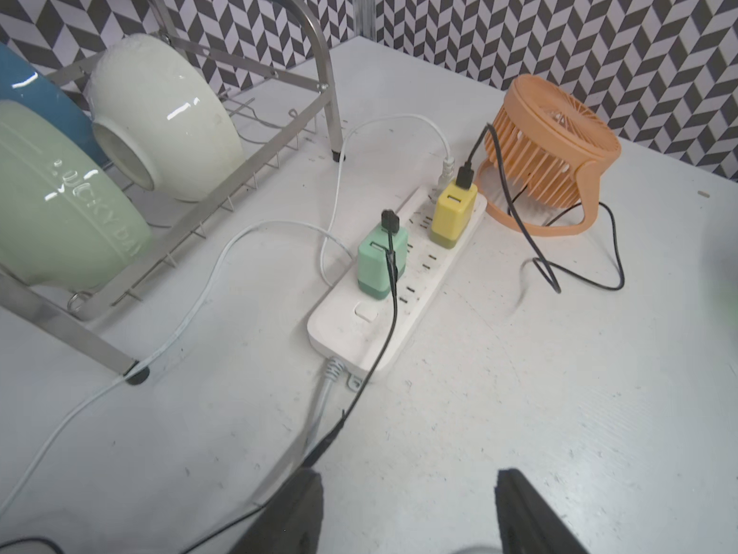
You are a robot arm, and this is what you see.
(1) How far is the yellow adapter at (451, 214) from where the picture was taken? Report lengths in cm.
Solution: 27.4cm
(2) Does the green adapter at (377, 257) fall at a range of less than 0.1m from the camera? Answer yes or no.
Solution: no
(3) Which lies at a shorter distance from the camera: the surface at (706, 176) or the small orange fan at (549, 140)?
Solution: the small orange fan at (549, 140)
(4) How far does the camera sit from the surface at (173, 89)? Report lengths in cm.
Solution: 24.4cm
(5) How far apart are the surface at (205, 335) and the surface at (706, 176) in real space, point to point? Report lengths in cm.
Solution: 64.2cm
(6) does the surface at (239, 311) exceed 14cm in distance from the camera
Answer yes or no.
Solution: yes
